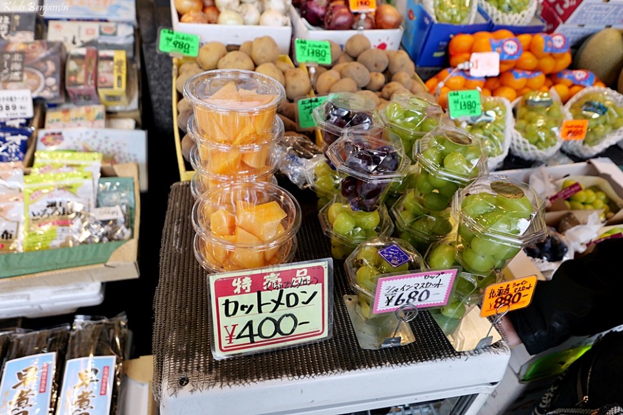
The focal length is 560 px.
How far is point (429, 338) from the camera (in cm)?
69.0
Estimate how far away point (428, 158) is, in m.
0.651
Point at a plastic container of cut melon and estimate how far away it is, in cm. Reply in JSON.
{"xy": [245, 225], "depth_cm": 66.3}
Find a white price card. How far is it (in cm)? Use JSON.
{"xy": [271, 307], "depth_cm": 63.2}
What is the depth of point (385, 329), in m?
0.691
